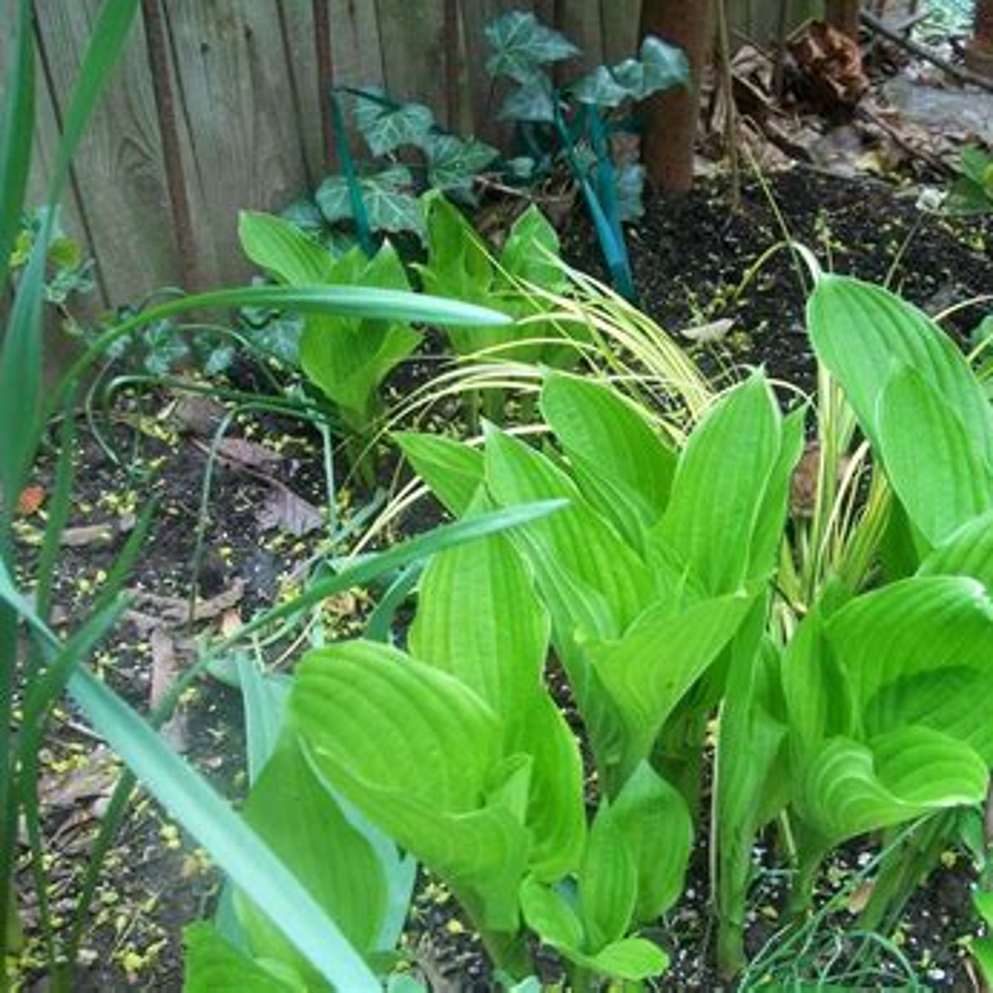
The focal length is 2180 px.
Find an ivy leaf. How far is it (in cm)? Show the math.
Location: (377, 202)
Opposite edges: (319, 190), (420, 210)
Apparent span = √((420 − 319)² + (210 − 190)²) = 103 px
Actual span ≈ 9.7 cm
Depth = focal length × actual span ÷ apparent span = 2180 × 9.7 ÷ 103 = 205.3 cm
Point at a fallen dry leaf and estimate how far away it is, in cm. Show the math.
Location: (182, 606)
Opposite edges: (127, 615), (239, 598)
Apparent span = √((239 − 127)² + (615 − 598)²) = 113 px
Actual span ≈ 9.3 cm
Depth = focal length × actual span ÷ apparent span = 2180 × 9.3 ÷ 113 = 179.4 cm
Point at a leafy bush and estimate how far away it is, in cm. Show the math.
Location: (538, 136)
Opposite edges: (288, 210), (684, 84)
Apparent span = √((684 − 288)² + (210 − 84)²) = 416 px
Actual span ≈ 40.6 cm
Depth = focal length × actual span ÷ apparent span = 2180 × 40.6 ÷ 416 = 212.8 cm
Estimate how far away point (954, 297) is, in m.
2.159
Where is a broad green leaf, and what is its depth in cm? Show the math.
Location: (509, 678)
Opposite edges: (457, 549), (575, 865)
Apparent span = √((575 − 457)² + (865 − 549)²) = 337 px
Actual span ≈ 21.6 cm
Depth = focal length × actual span ÷ apparent span = 2180 × 21.6 ÷ 337 = 139.7 cm
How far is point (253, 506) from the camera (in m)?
1.887
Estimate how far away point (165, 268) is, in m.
2.014
